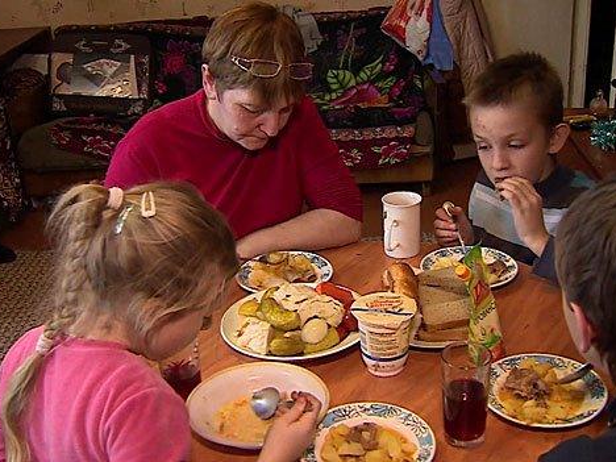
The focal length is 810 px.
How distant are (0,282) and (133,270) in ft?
9.18

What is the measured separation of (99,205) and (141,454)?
1.06 ft

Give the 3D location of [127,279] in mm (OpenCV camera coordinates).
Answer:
(-232, 62, 1048)

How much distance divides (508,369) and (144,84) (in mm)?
3498

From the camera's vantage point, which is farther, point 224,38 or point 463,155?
point 463,155

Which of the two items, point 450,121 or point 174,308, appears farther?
point 450,121

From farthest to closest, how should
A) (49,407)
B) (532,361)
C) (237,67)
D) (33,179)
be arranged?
(33,179) → (237,67) → (532,361) → (49,407)

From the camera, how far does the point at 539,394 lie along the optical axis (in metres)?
1.22

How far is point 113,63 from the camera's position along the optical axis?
4.46 metres

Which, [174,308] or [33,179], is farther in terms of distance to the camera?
[33,179]

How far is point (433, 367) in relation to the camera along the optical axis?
133 centimetres

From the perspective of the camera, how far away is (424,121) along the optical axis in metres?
4.08

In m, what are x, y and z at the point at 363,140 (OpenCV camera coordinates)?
(0.28, -0.46, 4.06)

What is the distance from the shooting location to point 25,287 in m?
3.54

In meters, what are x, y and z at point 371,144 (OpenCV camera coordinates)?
(0.32, -0.44, 4.06)

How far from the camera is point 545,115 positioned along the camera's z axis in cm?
179

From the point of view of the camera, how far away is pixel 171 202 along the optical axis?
108 cm

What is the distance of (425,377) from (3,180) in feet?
10.7

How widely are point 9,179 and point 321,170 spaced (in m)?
2.65

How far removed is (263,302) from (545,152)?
788 millimetres

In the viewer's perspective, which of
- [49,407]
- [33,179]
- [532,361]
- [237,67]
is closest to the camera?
[49,407]

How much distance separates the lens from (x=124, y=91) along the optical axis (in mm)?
4384

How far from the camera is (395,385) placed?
1.29 metres
